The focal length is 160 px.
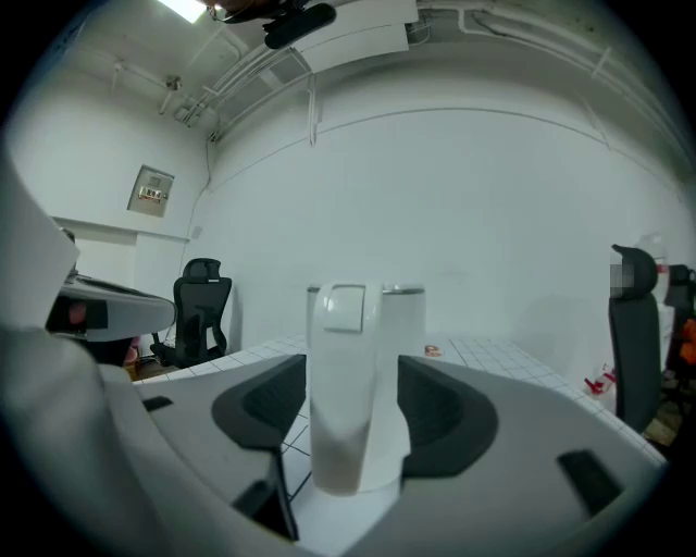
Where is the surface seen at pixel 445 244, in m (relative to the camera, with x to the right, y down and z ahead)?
(0.425, -0.142, 0.669)

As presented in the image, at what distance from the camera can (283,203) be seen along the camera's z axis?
1.01 m

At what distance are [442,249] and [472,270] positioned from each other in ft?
0.54

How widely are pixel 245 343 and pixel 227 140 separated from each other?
2351mm

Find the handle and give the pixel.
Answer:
(345, 403)

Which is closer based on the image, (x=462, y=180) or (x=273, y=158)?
(x=462, y=180)

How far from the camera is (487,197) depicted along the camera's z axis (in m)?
0.59

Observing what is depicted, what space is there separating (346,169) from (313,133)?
0.49 m

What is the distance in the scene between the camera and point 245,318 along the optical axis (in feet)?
3.60

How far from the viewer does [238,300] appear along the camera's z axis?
44.11 inches

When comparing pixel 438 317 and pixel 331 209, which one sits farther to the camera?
pixel 331 209

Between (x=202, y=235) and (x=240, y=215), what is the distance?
707 mm

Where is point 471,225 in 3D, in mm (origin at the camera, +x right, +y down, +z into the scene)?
(544, -225, 624)

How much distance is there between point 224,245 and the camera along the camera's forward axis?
1.22 m

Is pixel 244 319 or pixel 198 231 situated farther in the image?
pixel 198 231

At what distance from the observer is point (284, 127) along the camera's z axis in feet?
3.55

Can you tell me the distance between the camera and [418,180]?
2.342ft

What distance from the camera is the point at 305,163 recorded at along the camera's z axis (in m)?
0.97
